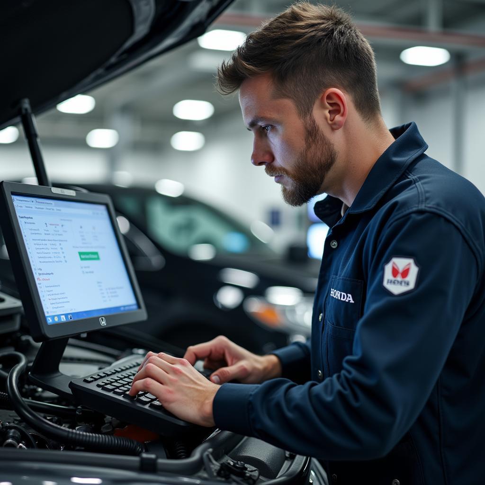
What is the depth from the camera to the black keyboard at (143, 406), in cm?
111.4
